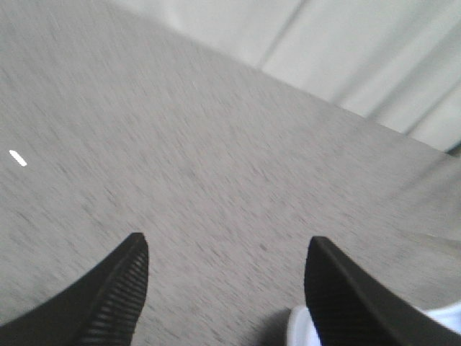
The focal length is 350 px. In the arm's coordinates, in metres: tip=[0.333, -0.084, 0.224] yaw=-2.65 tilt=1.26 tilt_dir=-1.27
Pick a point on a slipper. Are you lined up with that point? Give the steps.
Slipper: pixel (300, 328)
Going straight down, the gripper lands: below the image
Gap right in the image ≈ 0.100 m
Gap up in the image ≈ 0.030 m
Image right, in the arm's axes = (cos(yaw), sin(yaw)) = (cos(-2.65), sin(-2.65)) = (-0.882, -0.472)
Image up, in the arm's axes = (-sin(yaw), cos(yaw)) = (0.472, -0.882)
Move = gap right · image right + gap up · image up = 0.100 · (-0.882, -0.472) + 0.030 · (0.472, -0.882) = (-0.074, -0.074) m
New position = tip + move = (0.333, -0.084) + (-0.074, -0.074) = (0.259, -0.158) m
Length of the move = √((-0.074)² + (-0.074)²) = 0.105 m
Lined up (within 0.02 m)? 0.105 ≥ 0.02, so no
